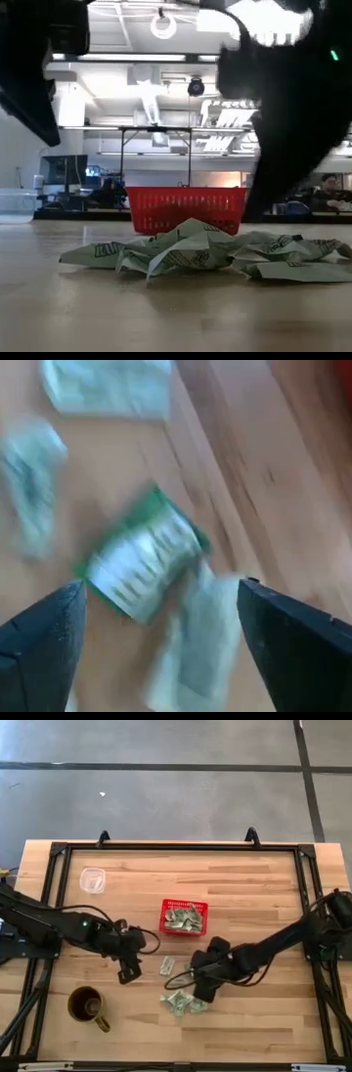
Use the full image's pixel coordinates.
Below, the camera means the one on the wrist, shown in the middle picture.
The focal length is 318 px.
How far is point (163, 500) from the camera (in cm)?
13.2
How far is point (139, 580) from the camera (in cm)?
12.7
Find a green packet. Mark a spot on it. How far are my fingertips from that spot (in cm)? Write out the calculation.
Where the fingertips would meet: at (166, 591), depth ≈ 10.9 cm
Green packet: at (141, 566), depth ≈ 12.6 cm
Forward = object depth − fingertip depth = 12.6 − 10.9 = 1.7 cm
Right of the fingertips ≈ -0.8 cm
Down from the fingertips ≈ -0.7 cm
Distance = √(forward² + right² + down²) = √(1.7² + (-0.8)² + (-0.7)²) = 2.0 cm
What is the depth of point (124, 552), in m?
0.126
